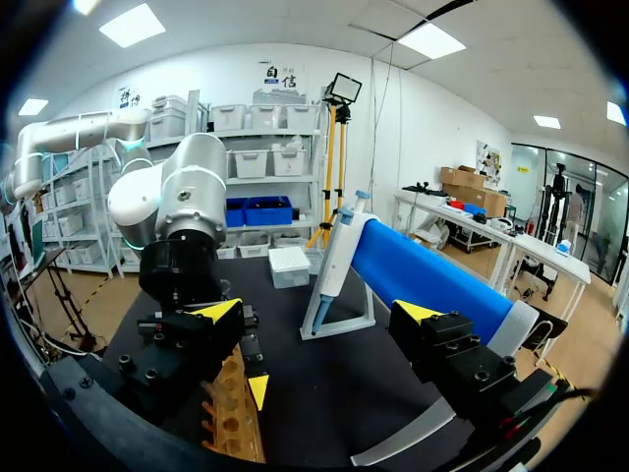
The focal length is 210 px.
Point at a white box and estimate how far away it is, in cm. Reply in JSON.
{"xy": [289, 263], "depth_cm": 56.7}
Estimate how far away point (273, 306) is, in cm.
48.2
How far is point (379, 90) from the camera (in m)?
2.196
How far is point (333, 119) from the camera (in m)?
1.524
